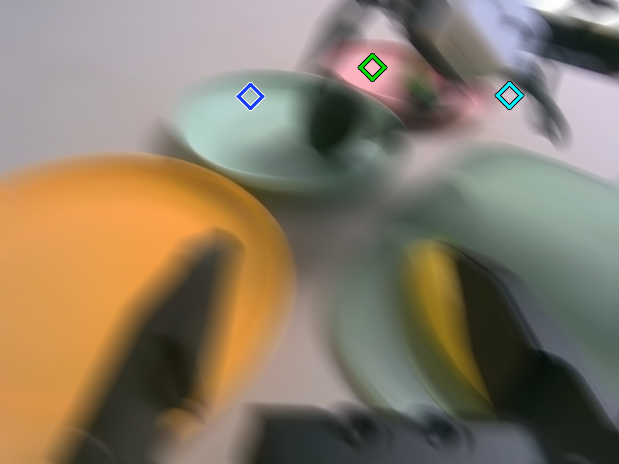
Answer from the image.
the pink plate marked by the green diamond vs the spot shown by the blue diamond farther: The pink plate marked by the green diamond
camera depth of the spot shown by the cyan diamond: 47.3 centimetres
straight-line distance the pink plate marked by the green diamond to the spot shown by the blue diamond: 19.4 centimetres
